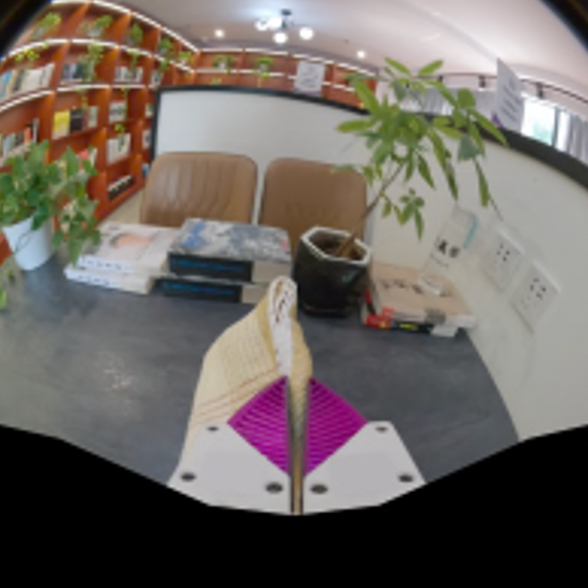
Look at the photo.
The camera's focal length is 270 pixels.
> Camera distance of pixel 289,98? A rough figure will do. Reply in plain English.
Judging by eye, pixel 289,98 is 1094 mm from the camera.
> Note to self: check how much farther pixel 250,189 is from the camera than pixel 89,231. A rough figure will do. Reply in plain English.
From the camera, pixel 250,189 is more distant than pixel 89,231 by 438 mm.
> In terms of distance to the camera, which is greater: pixel 183,71 or pixel 71,307? Reply in plain English.
Given pixel 183,71 and pixel 71,307, the farther one from the lens is pixel 183,71.
> Checking: how far is pixel 347,59 from my camera right now? A rough figure will do. Reply in plain English.
Pixel 347,59 has a depth from the camera of 2994 mm.
> I'd like the distance from the camera to pixel 365,59. A rough figure will do. Reply in plain English.
The z-distance from the camera to pixel 365,59 is 2756 mm.
